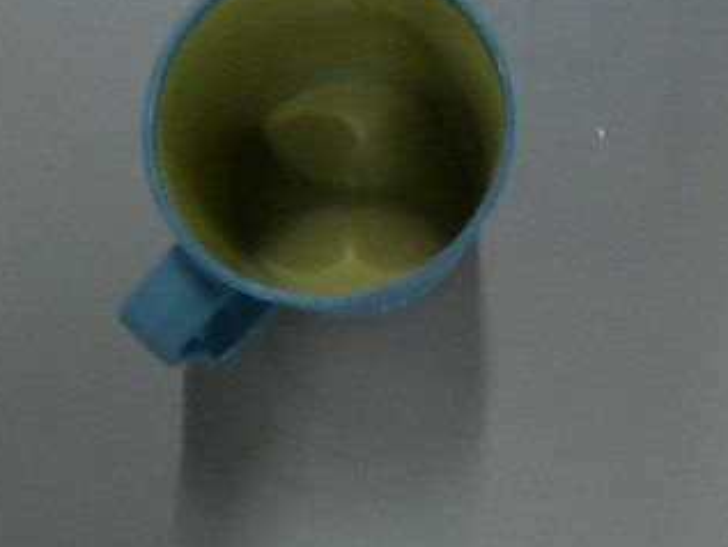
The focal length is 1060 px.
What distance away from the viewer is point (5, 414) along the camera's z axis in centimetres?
32.6

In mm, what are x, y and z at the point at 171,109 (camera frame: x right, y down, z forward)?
(-41, -35, 229)

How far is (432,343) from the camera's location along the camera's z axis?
1.053ft

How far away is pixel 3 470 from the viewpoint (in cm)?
32.4

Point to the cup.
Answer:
[329,134]

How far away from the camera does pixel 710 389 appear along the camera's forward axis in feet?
1.038

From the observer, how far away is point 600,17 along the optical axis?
1.083ft

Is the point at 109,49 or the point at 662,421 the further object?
the point at 109,49

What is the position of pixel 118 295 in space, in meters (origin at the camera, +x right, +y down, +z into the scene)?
(-0.075, 0.007, 0.328)

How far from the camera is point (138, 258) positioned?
0.329 metres

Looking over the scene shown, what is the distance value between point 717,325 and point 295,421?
13.1 cm

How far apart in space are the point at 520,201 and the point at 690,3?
81 millimetres

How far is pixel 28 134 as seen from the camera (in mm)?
336

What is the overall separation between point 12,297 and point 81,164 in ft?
0.152

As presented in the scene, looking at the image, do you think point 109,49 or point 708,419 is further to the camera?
point 109,49

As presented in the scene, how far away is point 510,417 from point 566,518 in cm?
3.4

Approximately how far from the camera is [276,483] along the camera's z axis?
0.319 m
